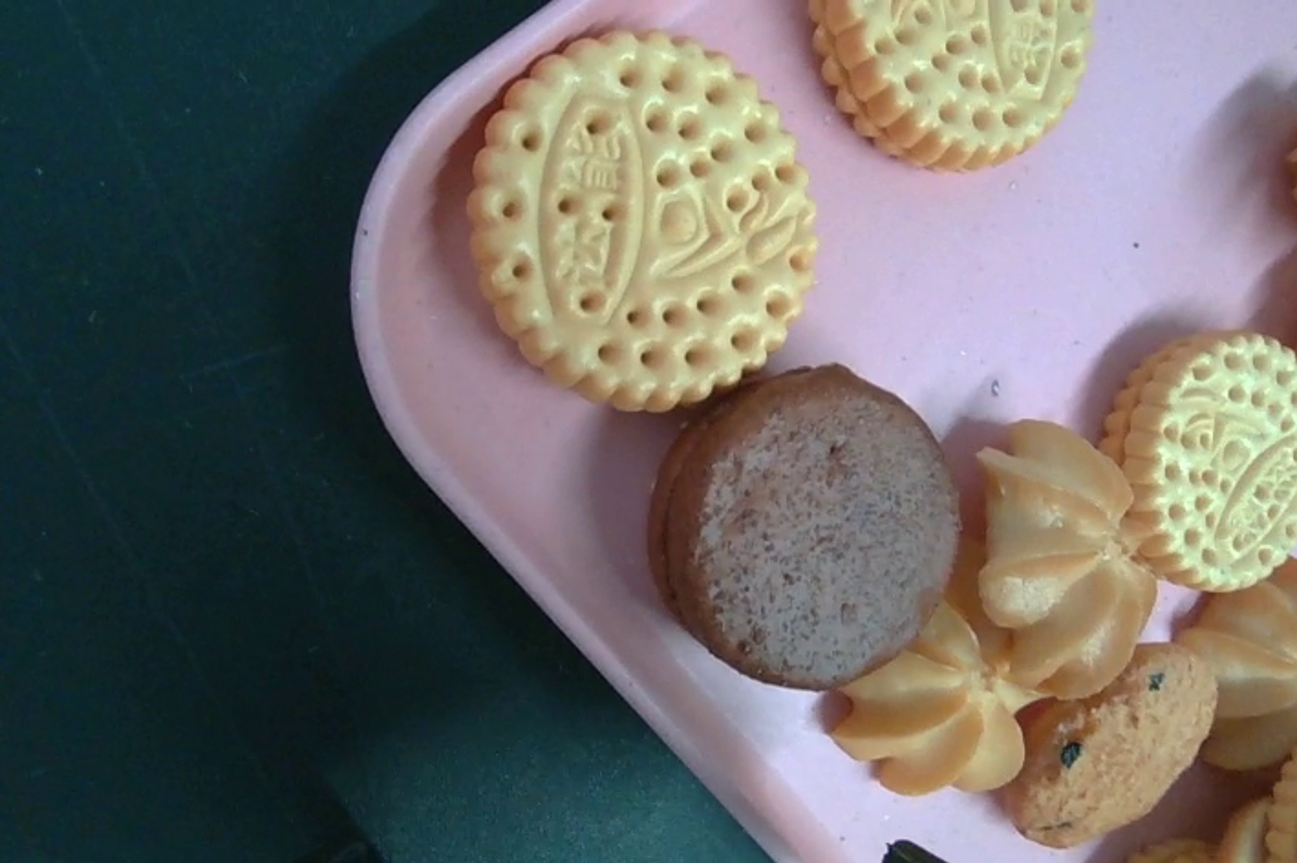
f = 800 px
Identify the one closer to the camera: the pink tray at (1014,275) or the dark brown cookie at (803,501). the dark brown cookie
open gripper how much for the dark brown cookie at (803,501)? approx. 4.4 centimetres
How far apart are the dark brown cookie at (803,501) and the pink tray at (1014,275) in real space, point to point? approx. 6.3 centimetres
